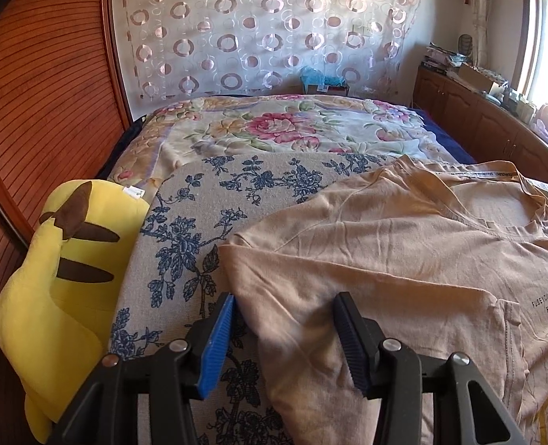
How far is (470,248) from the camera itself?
5.31 inches

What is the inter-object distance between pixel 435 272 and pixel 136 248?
19.8 centimetres

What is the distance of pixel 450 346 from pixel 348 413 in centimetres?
6.7

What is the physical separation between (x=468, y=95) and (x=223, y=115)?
1.600 metres

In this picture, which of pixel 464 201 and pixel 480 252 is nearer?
pixel 480 252

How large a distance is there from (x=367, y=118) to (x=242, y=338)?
3.637ft

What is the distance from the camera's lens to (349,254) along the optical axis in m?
0.134

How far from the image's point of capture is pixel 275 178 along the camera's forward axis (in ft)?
0.642

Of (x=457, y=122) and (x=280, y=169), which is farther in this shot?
(x=457, y=122)

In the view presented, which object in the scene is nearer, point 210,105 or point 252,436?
point 252,436

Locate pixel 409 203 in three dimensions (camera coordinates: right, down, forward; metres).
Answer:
(0.100, -0.015, 0.161)

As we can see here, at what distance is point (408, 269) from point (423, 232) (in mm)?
38

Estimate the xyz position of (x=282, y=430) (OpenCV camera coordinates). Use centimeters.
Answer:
(0.2, 9.3, 7.9)

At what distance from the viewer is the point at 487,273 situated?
0.394 feet

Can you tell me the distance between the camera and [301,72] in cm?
159.9

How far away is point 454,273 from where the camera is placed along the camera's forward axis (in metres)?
0.123

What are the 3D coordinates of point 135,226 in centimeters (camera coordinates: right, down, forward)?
(-21.1, 0.3, 32.7)

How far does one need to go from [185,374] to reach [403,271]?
12.2 cm

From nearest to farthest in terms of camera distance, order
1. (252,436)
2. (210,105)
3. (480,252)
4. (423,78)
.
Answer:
(252,436) → (480,252) → (210,105) → (423,78)

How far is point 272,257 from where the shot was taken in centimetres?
13.1

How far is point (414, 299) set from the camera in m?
0.109

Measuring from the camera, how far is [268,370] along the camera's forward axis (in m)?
0.090

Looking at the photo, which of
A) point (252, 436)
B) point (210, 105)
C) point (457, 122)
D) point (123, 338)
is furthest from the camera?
point (457, 122)
